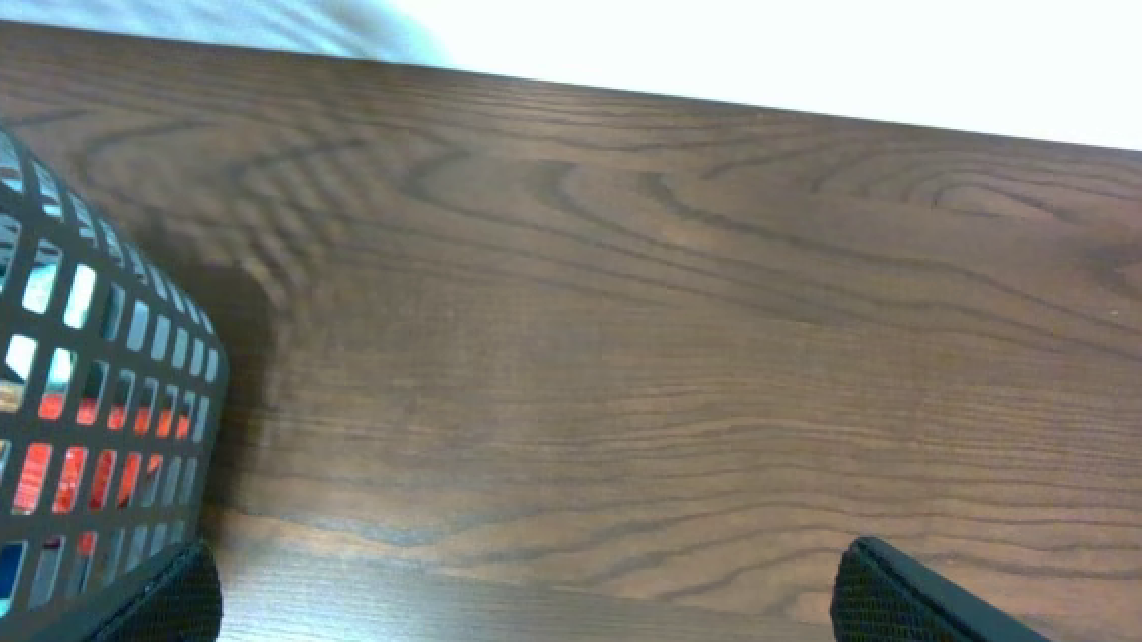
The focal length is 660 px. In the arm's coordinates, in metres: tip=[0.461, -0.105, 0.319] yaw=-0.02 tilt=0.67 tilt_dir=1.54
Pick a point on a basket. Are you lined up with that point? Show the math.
Basket: at (61, 363)
Going straight down, the gripper lands at: (527, 539)
Offset right in the image ≈ -0.175 m
Offset up in the image ≈ 0.067 m
Image right, in the arm's axes = (cos(yaw), sin(yaw)) = (cos(-0.02), sin(-0.02)) = (1.000, -0.020)
Image up, in the arm's axes = (-sin(yaw), cos(yaw)) = (0.020, 1.000)
Move = offset right × image right + offset up × image up = -0.175 × (1.000, -0.020) + 0.067 × (0.020, 1.000) = (-0.174, 0.071) m
Goal = tip + move = (0.461, -0.105) + (-0.174, 0.071) = (0.287, -0.034) m
Distance to move = √((-0.174)² + 0.071²) = 0.188 m
Lined up (within 0.02 m)? 0.188 ≥ 0.02, so no
